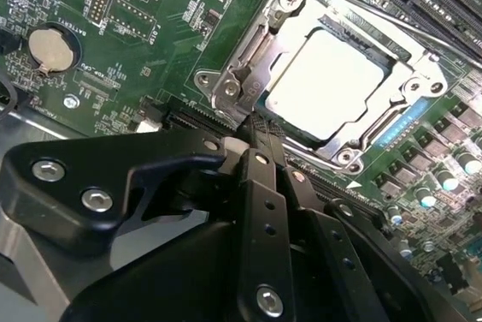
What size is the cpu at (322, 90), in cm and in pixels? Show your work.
Actual size ~ 4.3 cm
Endpoints: (296, 126), (355, 48)
Size in pixels = sqrt((355 - 296)**2 + (126 - 48)**2) = 98 px
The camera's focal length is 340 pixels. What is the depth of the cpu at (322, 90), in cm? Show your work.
Depth = focal length * actual size / size in pixels = 340 * 4.3 / 98 = 14.9 cm
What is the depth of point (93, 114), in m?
0.175
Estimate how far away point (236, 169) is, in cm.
11.7
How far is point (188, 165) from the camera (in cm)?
10.1
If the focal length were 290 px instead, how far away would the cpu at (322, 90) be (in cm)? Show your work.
Depth = focal length * actual size / size in pixels = 290 * 4.3 / 98 = 12.7 cm
